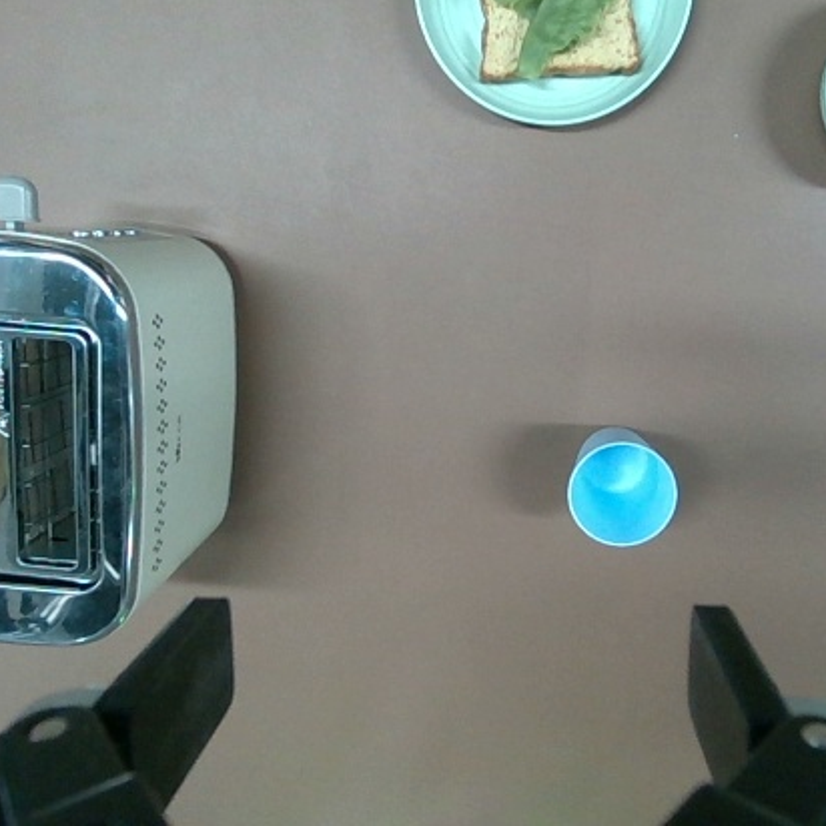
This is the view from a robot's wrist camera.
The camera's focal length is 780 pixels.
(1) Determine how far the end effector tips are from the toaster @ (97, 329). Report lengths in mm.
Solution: approx. 362 mm
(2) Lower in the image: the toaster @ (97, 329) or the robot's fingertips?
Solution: the robot's fingertips
